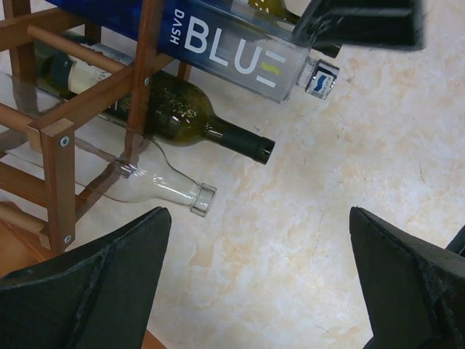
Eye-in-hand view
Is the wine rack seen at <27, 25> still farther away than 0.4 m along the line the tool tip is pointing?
No.
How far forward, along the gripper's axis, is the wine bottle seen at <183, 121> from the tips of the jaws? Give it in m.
0.180 m.
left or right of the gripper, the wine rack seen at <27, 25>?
Left.
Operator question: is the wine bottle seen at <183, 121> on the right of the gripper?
No.
